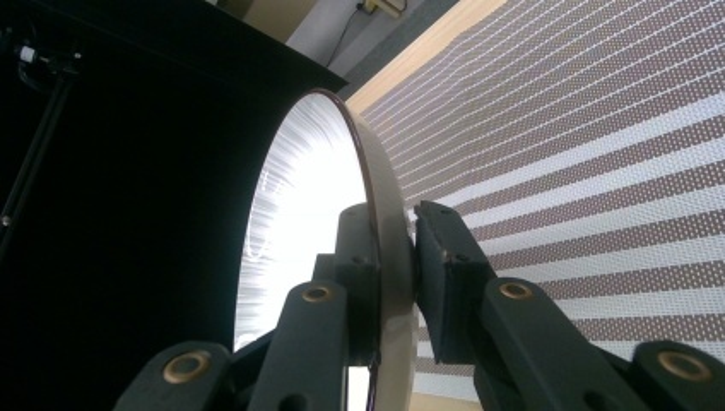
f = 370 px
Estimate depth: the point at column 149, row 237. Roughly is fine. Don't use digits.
One hundred twenty-two centimetres
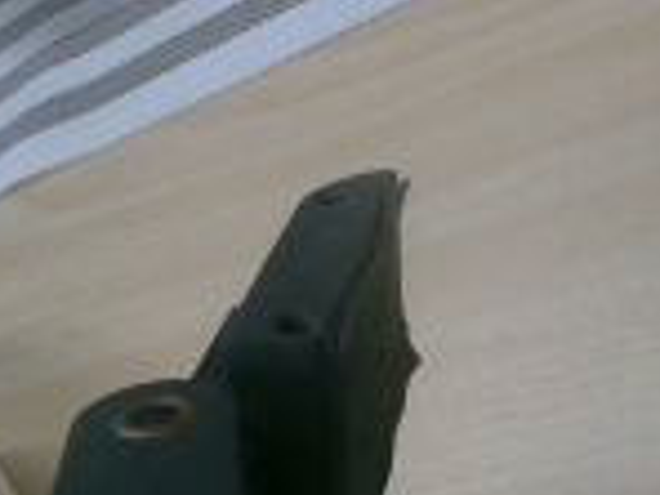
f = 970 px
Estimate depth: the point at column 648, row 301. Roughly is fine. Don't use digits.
Sixteen centimetres
